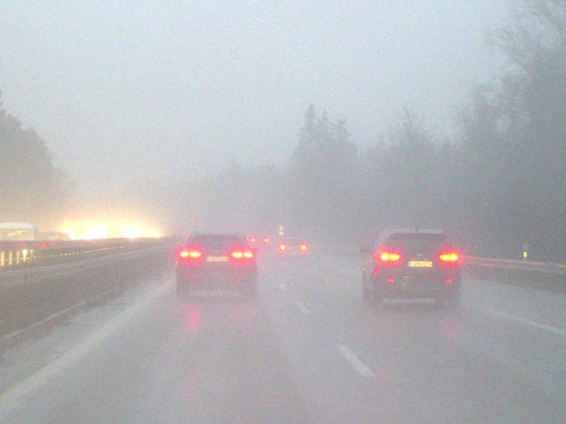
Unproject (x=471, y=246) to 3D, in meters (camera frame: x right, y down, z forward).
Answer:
(3.84, 0.69, 42.00)

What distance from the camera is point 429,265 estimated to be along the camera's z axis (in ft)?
137

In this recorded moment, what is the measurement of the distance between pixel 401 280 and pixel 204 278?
583 centimetres

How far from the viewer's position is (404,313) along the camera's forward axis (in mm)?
41789

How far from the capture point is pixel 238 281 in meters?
46.1

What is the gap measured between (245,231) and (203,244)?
1.01 m

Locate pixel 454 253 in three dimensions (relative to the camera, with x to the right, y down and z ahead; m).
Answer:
(3.49, 0.85, 41.84)

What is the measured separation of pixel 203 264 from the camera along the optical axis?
46.1m

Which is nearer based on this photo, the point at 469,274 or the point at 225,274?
the point at 469,274

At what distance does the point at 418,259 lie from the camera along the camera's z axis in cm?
4189

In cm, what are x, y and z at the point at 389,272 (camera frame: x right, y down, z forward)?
(218, 123, 4194)

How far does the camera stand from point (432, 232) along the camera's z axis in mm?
41880

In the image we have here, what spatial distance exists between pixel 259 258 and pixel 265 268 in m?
0.27

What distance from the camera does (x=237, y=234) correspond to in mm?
46037

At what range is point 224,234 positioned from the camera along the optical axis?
46081mm

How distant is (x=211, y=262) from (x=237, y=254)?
2.00 feet

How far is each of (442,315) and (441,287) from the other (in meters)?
0.59

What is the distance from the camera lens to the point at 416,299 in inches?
1648

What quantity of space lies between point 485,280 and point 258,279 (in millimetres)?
6240
